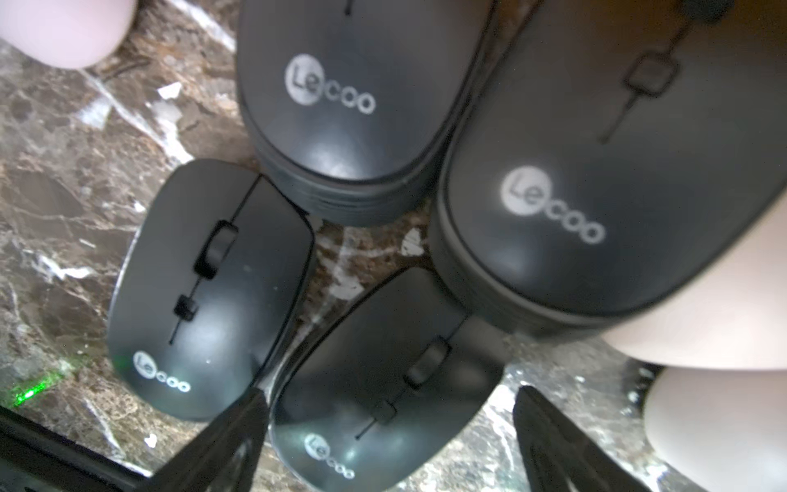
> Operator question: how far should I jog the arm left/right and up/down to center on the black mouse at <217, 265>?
left 0.054 m and up 0.045 m
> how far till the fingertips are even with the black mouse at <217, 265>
0.010 m
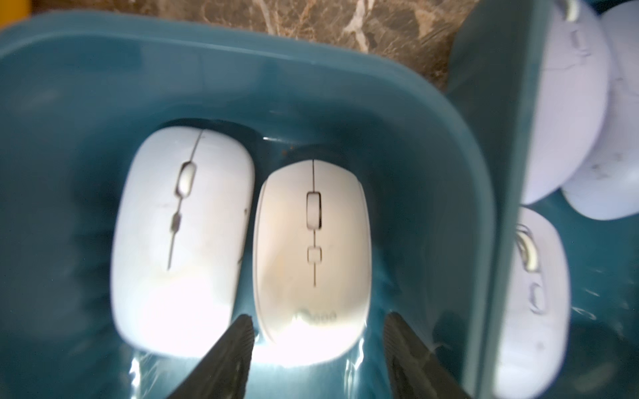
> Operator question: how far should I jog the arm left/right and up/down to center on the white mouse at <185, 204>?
left 0.060 m and up 0.041 m
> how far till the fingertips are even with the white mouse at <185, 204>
0.025 m
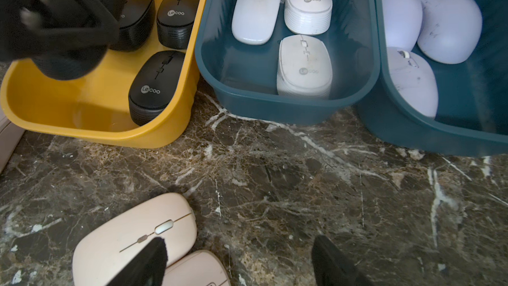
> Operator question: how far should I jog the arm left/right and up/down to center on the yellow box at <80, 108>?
left 0.193 m and up 0.014 m
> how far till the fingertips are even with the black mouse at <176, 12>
0.212 m
